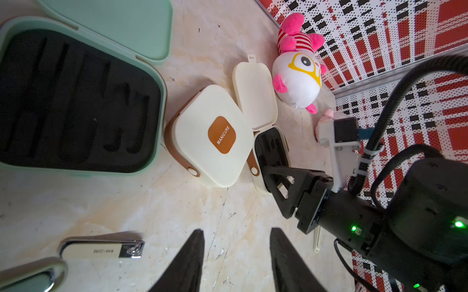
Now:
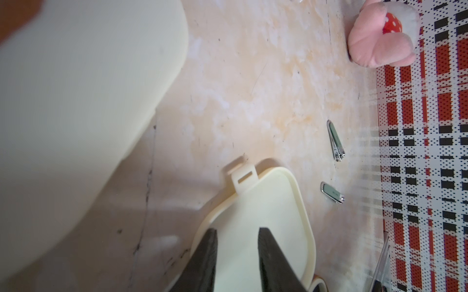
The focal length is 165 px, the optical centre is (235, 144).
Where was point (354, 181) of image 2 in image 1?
hidden
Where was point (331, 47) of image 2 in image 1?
[302, 135]
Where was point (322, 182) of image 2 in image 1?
hidden
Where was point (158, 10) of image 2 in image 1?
[244, 137]
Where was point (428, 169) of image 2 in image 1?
hidden
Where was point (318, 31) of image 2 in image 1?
[295, 128]
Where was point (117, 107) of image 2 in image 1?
[236, 160]
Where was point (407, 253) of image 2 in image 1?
out of view
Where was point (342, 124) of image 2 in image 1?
hidden
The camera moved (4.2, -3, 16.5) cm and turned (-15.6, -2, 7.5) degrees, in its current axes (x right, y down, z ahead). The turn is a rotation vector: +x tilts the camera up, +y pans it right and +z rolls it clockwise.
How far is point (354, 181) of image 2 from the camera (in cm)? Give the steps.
In image 1: hidden, so can't triangulate
Depth by eye ≈ 29.5 cm
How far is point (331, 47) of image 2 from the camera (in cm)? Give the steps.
In image 1: (302, 135)
Lens distortion: small, but non-square pixels can throw off triangulation
Depth by eye ≈ 23.7 cm
